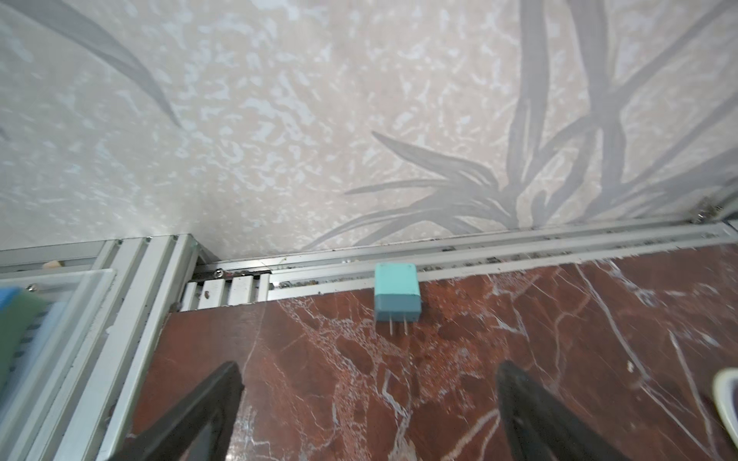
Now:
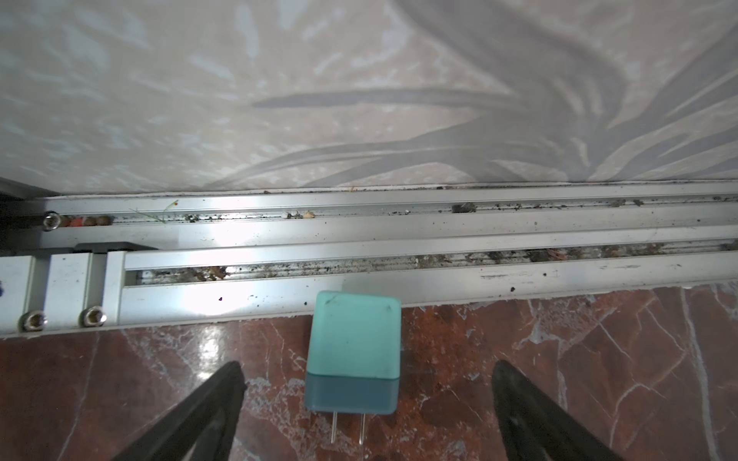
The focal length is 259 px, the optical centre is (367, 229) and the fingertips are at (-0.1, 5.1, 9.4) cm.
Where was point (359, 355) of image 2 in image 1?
[398, 285]
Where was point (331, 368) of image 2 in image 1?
[385, 291]
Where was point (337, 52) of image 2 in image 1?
[378, 169]
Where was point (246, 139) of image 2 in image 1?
[335, 212]
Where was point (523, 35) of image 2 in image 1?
[439, 157]
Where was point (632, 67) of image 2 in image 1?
[486, 163]
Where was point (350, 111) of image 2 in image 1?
[382, 193]
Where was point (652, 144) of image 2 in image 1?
[532, 198]
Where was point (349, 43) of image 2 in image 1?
[383, 166]
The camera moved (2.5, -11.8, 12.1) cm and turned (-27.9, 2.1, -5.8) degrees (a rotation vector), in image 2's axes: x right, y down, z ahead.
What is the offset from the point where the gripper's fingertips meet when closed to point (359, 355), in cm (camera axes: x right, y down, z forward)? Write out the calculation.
Match in image 1: (398, 285)
Lens distortion: small
Without the rotation = (398, 285) rotated by (27.9, -2.1, 5.8) degrees = (389, 159)
Shift in y = 159 - 355 = -196 px
Pixels from centre = 159 - 229 = -70 px
Depth = (focal length * move down - pixels from centre * move ahead) / shift = (259 * (-11.8) - (-70) * 12.1) / (-196) = (-3056.2 - (-847)) / (-196) = -2209.2 / (-196) = 11.3 cm
Right of the camera ≈ -0.4 cm
Down from the camera ≈ 5.1 cm
Offset = (right, down, depth) - fingertips = (-0.4, 5.1, 11.3) - (-0.1, 5.1, 9.4) = (-0.3, 0.0, 1.9) cm
Is that point where the fingertips would close? no
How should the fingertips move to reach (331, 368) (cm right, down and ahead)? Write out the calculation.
Match in image 1: (385, 291)
Lens distortion: small
Without the rotation = (385, 291) rotated by (27.9, -2.1, 5.8) degrees = (375, 164)
Shift in y = 164 - 368 = -204 px
Pixels from centre = 164 - 229 = -65 px
Depth = (focal length * move down - pixels from centre * move ahead) / shift = (259 * (-11.8) - (-65) * 12.1) / (-204) = (-3056.2 - (-786.5)) / (-204) = -2269.7 / (-204) = 11.1 cm
Right of the camera ≈ -1.6 cm
Down from the camera ≈ 5.6 cm
Offset = (right, down, depth) - fingertips = (-1.6, 5.6, 11.1) - (-0.1, 5.1, 9.4) = (-1.5, 0.5, 1.7) cm
Is that point where the fingertips would close? maybe
